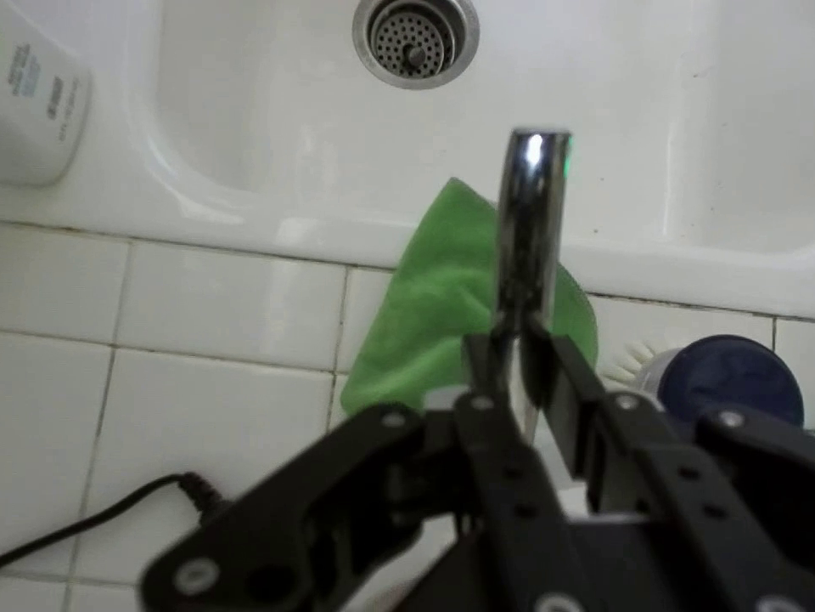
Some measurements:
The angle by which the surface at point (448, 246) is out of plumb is 86 deg.
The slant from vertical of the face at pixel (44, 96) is 2 deg.
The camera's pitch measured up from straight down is 8 deg.
